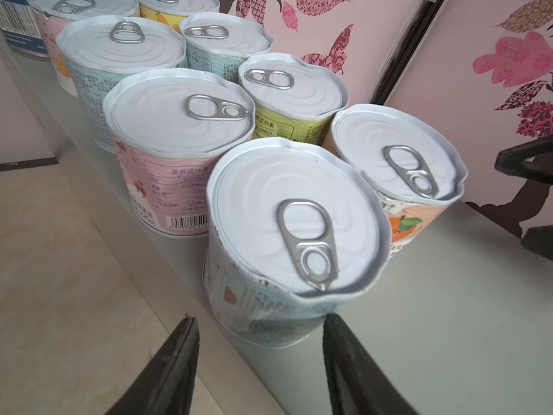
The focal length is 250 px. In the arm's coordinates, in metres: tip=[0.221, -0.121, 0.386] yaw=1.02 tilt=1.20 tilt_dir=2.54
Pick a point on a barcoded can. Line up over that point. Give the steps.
Barcoded can: at (299, 239)
Going straight down, the gripper lands at: (256, 332)
Offset right in the picture: about 0.012 m
Offset up in the picture: about 0.023 m
Picture right, in the arm's axes = (cos(yaw), sin(yaw)) = (cos(1.02), sin(1.02)) = (0.523, 0.852)
Picture up, in the arm's axes = (-sin(yaw), cos(yaw)) = (-0.852, 0.523)
Move = offset right * picture right + offset up * picture up = 0.012 * (0.523, 0.852) + 0.023 * (-0.852, 0.523) = (-0.013, 0.022) m
Goal = tip + move = (0.221, -0.121) + (-0.013, 0.022) = (0.208, -0.099) m
Length of the move = sqrt((-0.013)^2 + 0.022^2) = 0.026 m
Lined up to begin with (within 0.02 m)? 0.026 >= 0.02, so no
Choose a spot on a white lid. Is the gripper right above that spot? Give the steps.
White lid: at (147, 116)
Going straight down, the gripper lands at: (256, 332)
Offset right in the picture: about -0.057 m
Offset up in the picture: about 0.079 m
Picture right, in the arm's axes = (cos(yaw), sin(yaw)) = (cos(1.02), sin(1.02)) = (0.523, 0.852)
Picture up, in the arm's axes = (-sin(yaw), cos(yaw)) = (-0.852, 0.523)
Move = offset right * picture right + offset up * picture up = -0.057 * (0.523, 0.852) + 0.079 * (-0.852, 0.523) = (-0.097, -0.007) m
Goal = tip + move = (0.221, -0.121) + (-0.097, -0.007) = (0.124, -0.128) m
Length of the move = sqrt((-0.097)^2 + (-0.007)^2) = 0.097 m
Lined up (within 0.02 m)? 0.097 >= 0.02, so no
